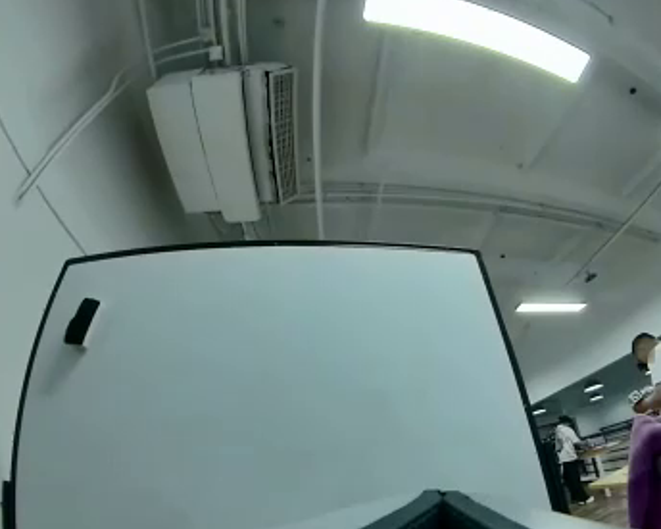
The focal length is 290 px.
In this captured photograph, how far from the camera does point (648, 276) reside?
2605 mm

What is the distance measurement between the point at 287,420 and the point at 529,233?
11.843 ft

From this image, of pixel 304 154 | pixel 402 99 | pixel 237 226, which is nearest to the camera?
pixel 402 99

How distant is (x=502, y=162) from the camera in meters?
2.364

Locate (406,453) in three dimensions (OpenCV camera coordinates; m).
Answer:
(0.123, 0.348, 0.454)

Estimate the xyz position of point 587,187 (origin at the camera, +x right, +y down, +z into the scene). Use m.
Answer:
(2.537, -1.013, 2.342)

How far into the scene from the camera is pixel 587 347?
351.9 cm

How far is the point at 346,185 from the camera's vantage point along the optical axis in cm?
265.2

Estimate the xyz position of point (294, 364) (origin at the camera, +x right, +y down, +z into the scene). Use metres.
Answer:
(-0.078, 0.195, 0.582)

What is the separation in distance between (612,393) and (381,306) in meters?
5.679

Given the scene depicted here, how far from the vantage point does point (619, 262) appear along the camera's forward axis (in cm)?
303.2

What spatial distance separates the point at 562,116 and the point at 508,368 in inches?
98.67

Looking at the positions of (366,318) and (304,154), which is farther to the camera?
(304,154)

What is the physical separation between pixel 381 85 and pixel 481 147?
98.2 centimetres

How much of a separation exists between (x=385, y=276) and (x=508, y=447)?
500 mm

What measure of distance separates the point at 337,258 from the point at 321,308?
15.1 centimetres

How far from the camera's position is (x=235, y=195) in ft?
6.730

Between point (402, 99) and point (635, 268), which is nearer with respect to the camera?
point (402, 99)

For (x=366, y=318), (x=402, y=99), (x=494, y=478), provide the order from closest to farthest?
(x=494, y=478), (x=366, y=318), (x=402, y=99)

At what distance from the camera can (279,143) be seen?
1.850 m

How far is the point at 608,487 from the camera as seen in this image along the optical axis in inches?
36.64

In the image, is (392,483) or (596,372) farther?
(596,372)

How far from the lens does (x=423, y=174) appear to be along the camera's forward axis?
2555mm
